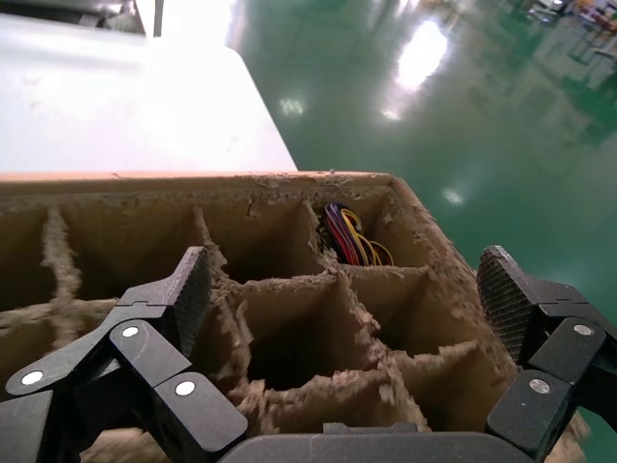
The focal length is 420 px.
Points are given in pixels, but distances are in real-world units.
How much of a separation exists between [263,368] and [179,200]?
0.532 ft

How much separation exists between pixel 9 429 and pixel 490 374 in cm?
31.1

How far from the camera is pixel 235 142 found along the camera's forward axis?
2.632 feet

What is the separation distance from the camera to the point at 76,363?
3.58 inches

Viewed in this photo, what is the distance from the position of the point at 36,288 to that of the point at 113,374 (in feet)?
0.92

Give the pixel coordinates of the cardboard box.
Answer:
[367,178]

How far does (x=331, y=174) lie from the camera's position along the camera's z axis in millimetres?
374

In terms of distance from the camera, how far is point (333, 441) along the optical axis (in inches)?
2.48

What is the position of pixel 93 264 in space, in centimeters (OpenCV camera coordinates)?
(-16.7, 2.6, 32.7)

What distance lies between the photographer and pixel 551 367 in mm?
85

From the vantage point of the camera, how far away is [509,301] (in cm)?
12.2

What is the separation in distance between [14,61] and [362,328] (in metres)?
0.83

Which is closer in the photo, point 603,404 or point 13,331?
point 603,404

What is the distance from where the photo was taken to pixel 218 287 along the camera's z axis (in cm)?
28.6

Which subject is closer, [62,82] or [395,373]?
[395,373]

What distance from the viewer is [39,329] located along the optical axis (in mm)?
234

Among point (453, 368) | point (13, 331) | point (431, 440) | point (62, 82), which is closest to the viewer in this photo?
point (431, 440)

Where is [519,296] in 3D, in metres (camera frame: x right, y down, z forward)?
(0.059, 0.018, 0.115)
